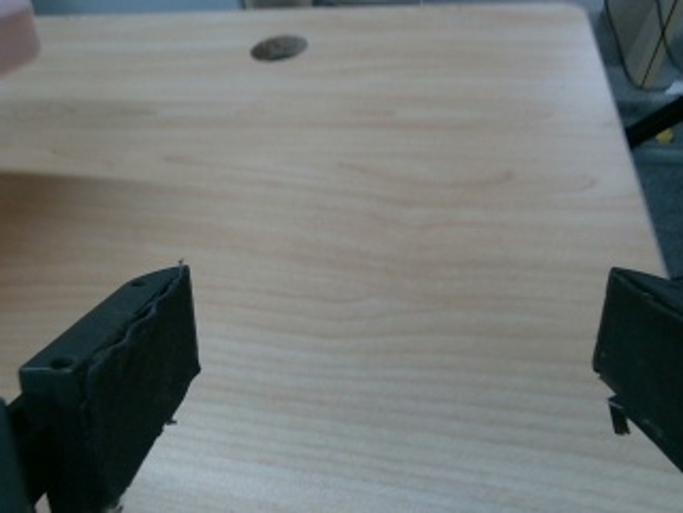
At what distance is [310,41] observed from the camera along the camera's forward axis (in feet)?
1.270

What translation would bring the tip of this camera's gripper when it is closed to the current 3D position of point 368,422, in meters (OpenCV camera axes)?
(-0.002, 0.054, 0.056)

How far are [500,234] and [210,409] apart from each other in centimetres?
14.9

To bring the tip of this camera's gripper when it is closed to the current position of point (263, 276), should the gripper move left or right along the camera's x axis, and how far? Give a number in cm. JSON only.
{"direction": "left", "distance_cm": 4.8}

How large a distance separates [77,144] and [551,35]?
13.84 inches

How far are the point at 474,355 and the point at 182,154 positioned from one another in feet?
0.716

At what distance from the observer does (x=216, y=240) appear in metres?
0.240

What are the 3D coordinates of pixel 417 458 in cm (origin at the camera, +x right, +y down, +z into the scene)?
(2.6, 6.9, 15.8)

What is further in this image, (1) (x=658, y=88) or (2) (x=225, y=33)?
(1) (x=658, y=88)

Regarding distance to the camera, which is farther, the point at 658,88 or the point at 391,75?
the point at 658,88

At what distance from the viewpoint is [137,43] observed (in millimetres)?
426

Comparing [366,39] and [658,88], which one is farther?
[658,88]

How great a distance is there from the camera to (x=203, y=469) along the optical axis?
16.4 centimetres

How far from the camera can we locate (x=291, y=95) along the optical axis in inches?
13.01

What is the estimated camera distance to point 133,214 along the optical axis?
0.263 metres

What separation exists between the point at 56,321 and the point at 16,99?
0.851 feet

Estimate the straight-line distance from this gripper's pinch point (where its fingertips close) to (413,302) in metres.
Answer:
0.090

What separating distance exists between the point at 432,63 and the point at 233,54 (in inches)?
6.56

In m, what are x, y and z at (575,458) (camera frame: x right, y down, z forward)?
(0.078, 0.067, 0.152)

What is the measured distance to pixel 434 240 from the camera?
221 mm

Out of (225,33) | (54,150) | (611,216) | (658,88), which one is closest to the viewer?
(611,216)

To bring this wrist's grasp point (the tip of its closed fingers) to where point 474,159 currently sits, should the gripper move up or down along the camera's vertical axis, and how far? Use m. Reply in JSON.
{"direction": "up", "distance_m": 0.061}

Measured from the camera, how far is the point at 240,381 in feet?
0.605

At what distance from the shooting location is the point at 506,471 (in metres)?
0.151

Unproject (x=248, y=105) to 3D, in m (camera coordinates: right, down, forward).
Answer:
(-0.065, -0.106, 0.327)

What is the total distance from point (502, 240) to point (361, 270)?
0.222 ft

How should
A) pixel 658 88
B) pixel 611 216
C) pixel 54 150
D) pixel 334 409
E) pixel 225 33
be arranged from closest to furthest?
pixel 334 409, pixel 611 216, pixel 54 150, pixel 225 33, pixel 658 88
